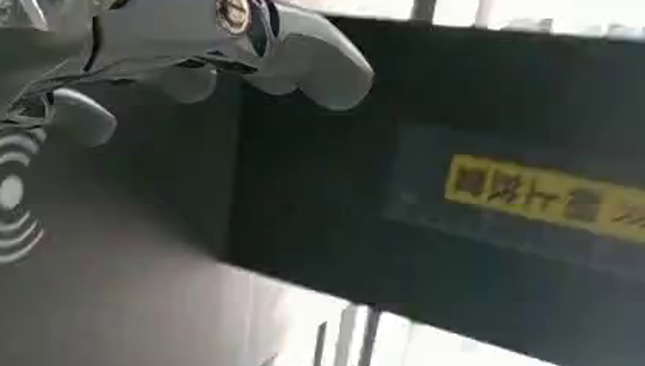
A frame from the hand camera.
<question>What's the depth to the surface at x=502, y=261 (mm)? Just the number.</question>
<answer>308</answer>
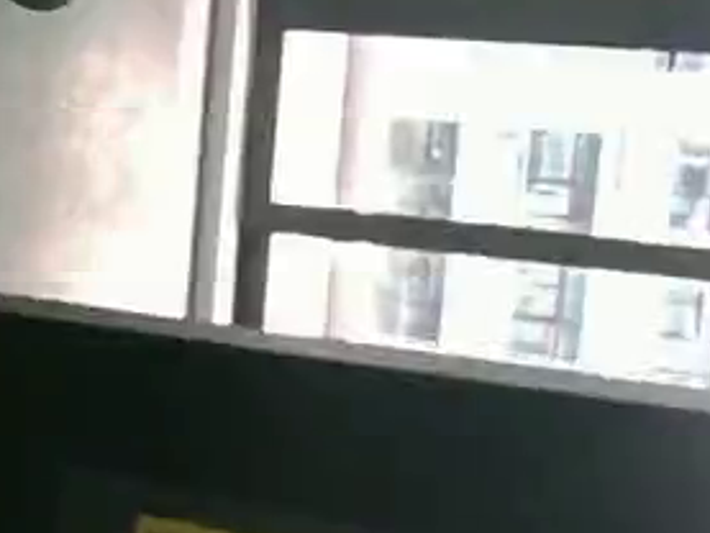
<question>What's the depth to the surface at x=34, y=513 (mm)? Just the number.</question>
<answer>337</answer>
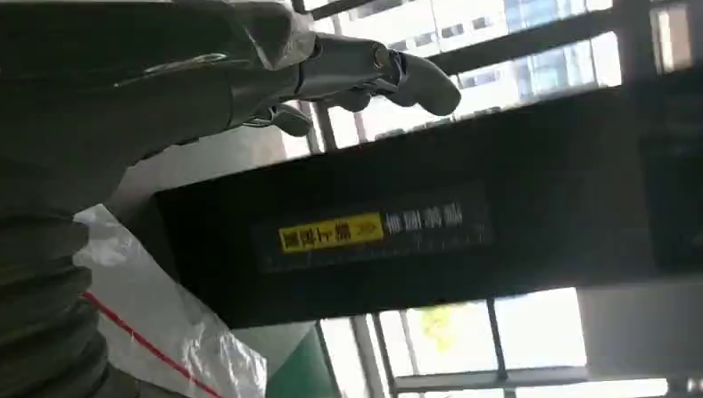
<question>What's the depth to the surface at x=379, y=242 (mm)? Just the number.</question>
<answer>293</answer>
